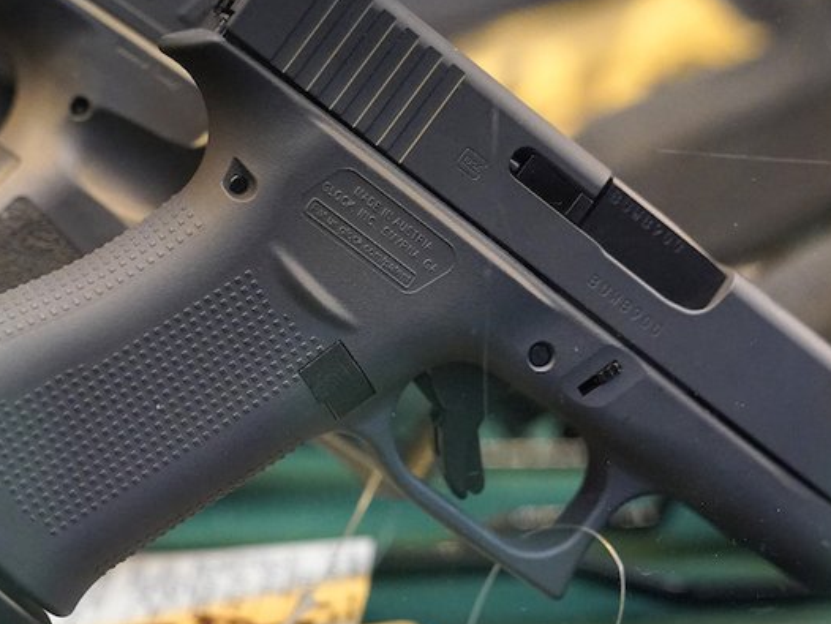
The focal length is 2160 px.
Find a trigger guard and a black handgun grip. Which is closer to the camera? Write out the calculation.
Trigger guard: pixel (523, 548), depth ≈ 40.7 cm
Black handgun grip: pixel (109, 395), depth ≈ 36.8 cm
Comparison: 36.8 < 40.7
Closer to the camera: black handgun grip
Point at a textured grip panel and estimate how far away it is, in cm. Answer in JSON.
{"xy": [138, 405], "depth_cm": 37.0}
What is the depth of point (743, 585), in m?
0.415
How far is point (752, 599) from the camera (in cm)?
41.7
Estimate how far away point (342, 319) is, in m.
0.378
